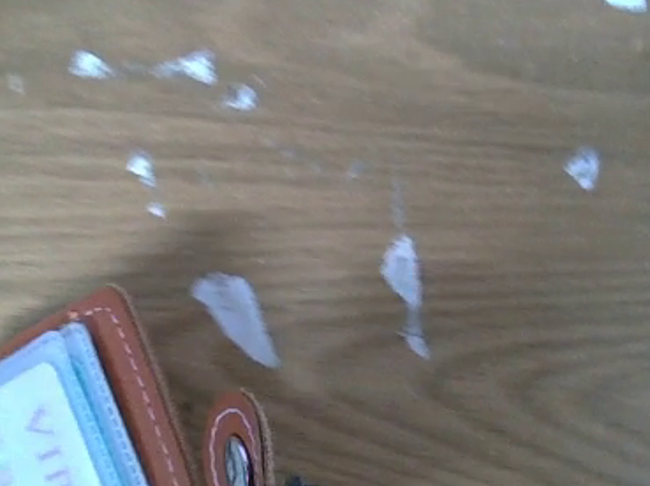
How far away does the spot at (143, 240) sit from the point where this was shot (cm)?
It's 14.4 centimeters away.

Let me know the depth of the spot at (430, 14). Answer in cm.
Looks like 13.4 centimeters.

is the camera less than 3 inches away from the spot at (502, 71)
No.

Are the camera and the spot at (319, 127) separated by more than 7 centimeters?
Yes.

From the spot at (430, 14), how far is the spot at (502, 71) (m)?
Around 0.017 meters.

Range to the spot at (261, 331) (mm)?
I'd say 137 millimeters.

